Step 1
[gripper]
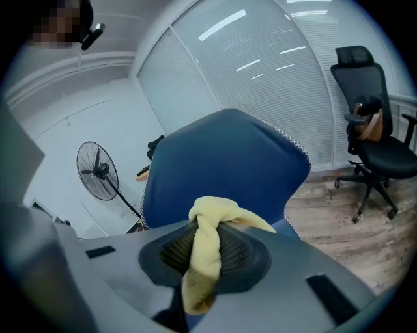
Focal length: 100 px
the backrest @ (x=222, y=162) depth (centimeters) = 22.9
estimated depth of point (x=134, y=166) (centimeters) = 136.4
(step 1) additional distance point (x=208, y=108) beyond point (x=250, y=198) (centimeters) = 77.9
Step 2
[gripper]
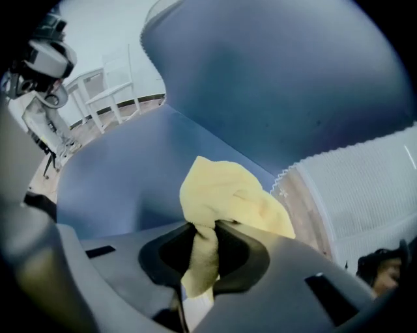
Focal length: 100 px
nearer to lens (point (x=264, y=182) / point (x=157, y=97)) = point (x=264, y=182)
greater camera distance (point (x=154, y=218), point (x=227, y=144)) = point (x=227, y=144)
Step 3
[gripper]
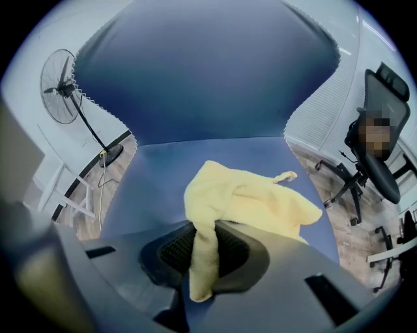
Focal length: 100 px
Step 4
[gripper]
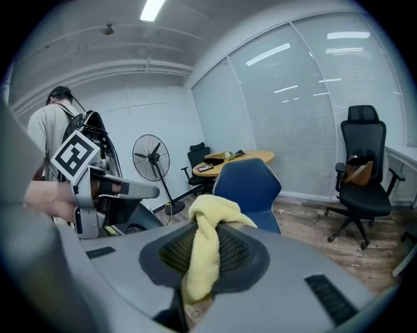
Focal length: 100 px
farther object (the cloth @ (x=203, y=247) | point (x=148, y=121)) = point (x=148, y=121)
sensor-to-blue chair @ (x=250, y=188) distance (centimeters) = 62.9
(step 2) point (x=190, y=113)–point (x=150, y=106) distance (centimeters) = 148.7
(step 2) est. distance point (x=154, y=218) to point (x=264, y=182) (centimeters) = 16.7
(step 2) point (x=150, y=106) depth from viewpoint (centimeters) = 116.1
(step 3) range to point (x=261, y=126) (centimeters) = 17.6
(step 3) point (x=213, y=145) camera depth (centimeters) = 19.3
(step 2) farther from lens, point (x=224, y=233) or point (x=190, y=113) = point (x=190, y=113)
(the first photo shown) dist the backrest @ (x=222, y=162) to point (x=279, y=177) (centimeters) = 14.5
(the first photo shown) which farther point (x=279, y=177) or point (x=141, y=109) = point (x=141, y=109)
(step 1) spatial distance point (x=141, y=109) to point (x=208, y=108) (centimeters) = 126.2
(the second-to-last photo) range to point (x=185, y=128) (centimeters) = 18.1
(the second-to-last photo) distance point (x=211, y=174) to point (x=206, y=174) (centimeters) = 0.7
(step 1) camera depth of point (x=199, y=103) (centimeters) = 102.5
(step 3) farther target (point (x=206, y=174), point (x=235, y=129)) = point (x=235, y=129)
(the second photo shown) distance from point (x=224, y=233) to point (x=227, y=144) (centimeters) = 13.9
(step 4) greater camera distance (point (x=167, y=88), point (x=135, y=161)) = point (x=167, y=88)
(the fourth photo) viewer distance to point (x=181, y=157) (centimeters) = 202.6
